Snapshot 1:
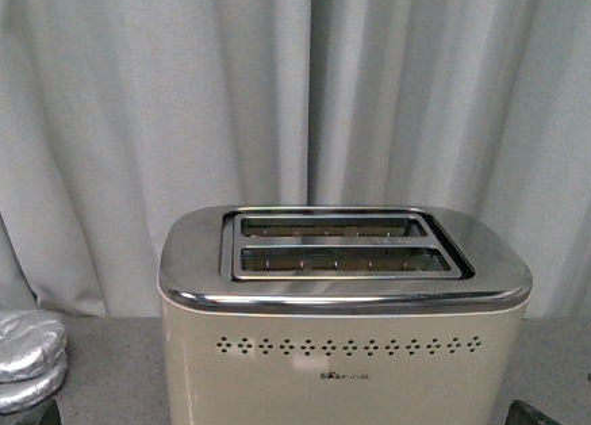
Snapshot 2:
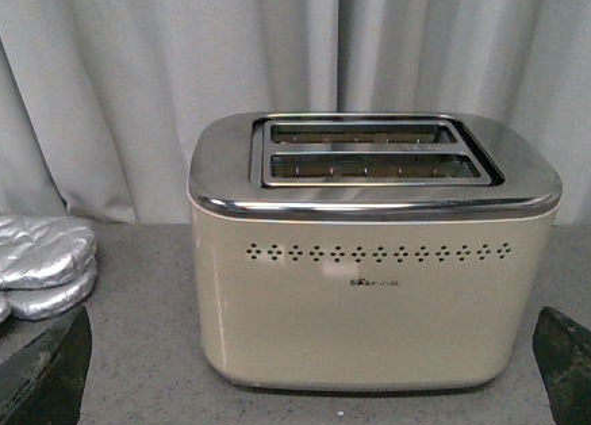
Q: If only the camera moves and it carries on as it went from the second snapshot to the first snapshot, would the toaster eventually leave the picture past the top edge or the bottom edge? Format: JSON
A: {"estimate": "the bottom edge"}
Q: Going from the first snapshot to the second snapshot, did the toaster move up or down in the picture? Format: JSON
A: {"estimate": "up"}
